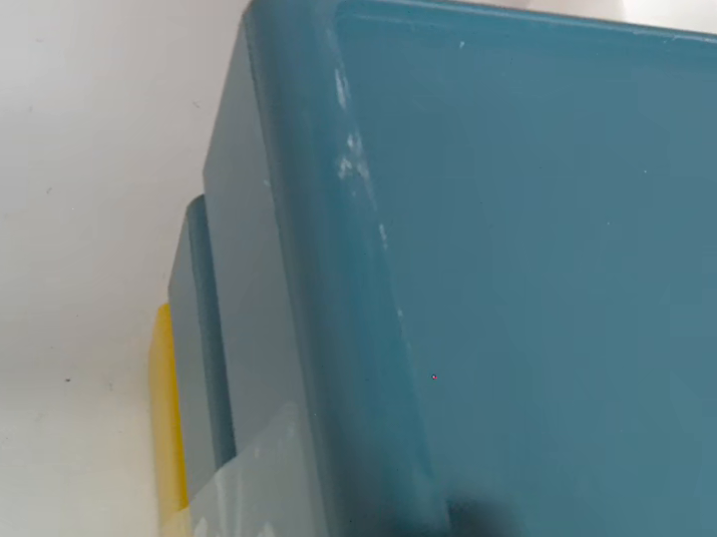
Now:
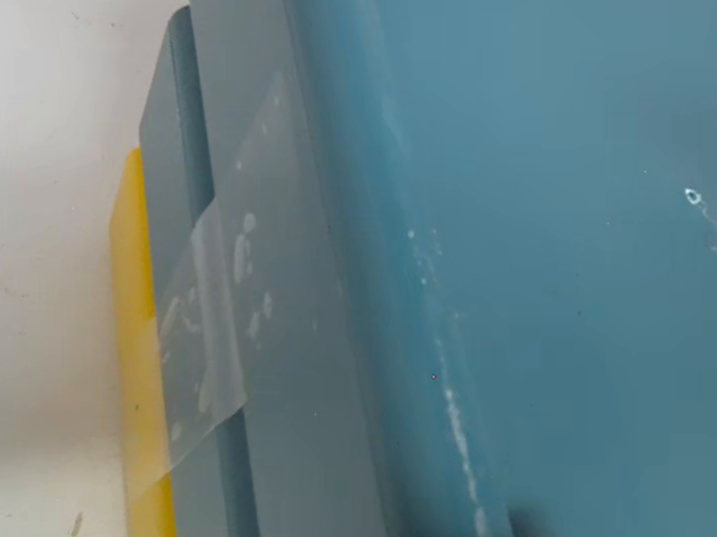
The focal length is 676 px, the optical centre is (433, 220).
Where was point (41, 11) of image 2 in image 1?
[166, 103]
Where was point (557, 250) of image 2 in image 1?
out of view
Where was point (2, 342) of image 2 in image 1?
[103, 445]
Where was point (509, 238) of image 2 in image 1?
out of view
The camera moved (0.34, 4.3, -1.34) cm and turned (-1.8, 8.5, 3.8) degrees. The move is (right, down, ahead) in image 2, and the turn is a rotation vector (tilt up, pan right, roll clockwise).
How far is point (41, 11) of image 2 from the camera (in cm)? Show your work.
In image 1: (166, 103)
Lens distortion: small, but non-square pixels can throw off triangulation
Estimated depth ≈ 35.1 cm
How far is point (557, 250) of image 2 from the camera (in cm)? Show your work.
In image 1: out of view, so can't triangulate
Estimated depth ≈ 13.6 cm
